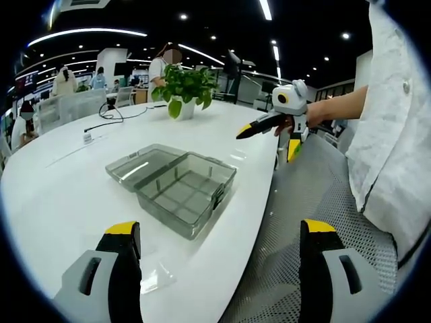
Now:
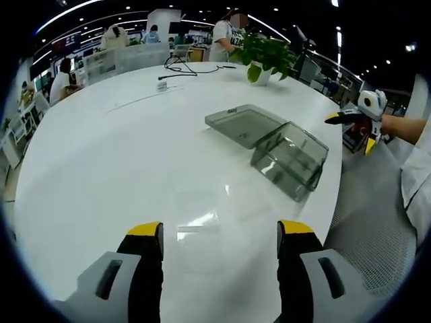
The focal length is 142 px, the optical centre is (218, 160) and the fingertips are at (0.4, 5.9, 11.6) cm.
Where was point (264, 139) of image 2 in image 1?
[151, 179]
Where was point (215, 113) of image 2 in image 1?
[116, 161]
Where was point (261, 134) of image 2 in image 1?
[147, 175]
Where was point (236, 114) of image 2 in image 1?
[138, 157]
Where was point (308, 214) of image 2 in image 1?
[209, 251]
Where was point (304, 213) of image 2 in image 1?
[200, 250]
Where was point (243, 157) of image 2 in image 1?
[135, 202]
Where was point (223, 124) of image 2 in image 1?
[120, 171]
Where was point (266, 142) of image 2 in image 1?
[154, 182]
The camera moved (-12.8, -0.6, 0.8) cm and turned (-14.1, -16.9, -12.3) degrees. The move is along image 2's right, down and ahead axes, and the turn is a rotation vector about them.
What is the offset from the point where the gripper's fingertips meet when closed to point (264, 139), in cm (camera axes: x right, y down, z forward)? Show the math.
In image 1: (151, 179)
Lens distortion: too large to triangulate
Estimated depth ≈ 24.2 cm
Right of the camera ≈ 8.3 cm
Down from the camera ≈ -3.8 cm
From the fingertips = (right, down, depth) - fingertips = (8.3, -3.8, 24.2) - (0.4, 5.9, 11.6) = (7.9, -9.7, 12.6) cm
Between the fingers? no
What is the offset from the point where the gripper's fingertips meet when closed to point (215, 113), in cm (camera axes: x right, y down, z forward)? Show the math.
In image 1: (116, 161)
Lens distortion: too large to triangulate
Estimated depth ≈ 29.0 cm
Right of the camera ≈ -0.6 cm
Down from the camera ≈ -10.1 cm
From the fingertips = (right, down, depth) - fingertips = (-0.6, -10.1, 29.0) - (0.4, 5.9, 11.6) = (-1.0, -16.0, 17.4) cm
Between the fingers? no
